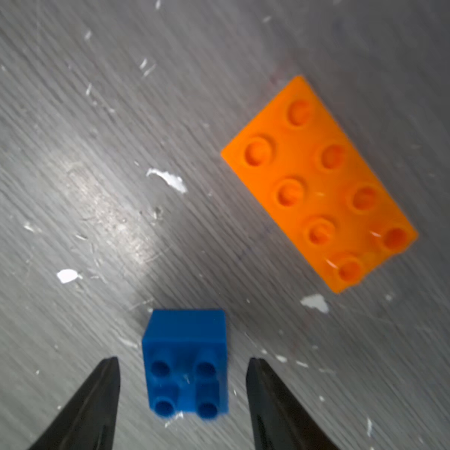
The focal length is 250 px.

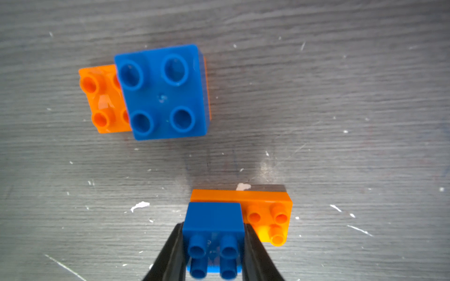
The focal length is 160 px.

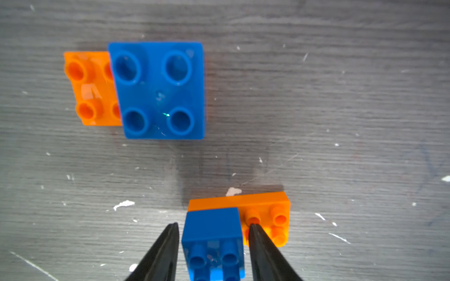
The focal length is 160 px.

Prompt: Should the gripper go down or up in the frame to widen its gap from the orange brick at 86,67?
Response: down

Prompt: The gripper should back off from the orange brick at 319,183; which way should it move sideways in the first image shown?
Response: left

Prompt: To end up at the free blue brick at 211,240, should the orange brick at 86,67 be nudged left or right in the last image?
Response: right

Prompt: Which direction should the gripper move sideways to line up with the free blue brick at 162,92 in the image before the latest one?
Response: left

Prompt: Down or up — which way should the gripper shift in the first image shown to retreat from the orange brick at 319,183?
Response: down

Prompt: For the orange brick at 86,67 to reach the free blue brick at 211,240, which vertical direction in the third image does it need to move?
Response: down

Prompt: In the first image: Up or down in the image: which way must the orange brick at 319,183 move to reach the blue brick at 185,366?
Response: down

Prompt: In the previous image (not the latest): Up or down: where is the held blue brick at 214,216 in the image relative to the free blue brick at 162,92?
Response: down

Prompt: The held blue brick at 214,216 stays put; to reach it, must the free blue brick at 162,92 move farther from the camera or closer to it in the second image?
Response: farther

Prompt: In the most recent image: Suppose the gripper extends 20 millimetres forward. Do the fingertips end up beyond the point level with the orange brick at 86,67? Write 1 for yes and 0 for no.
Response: 1

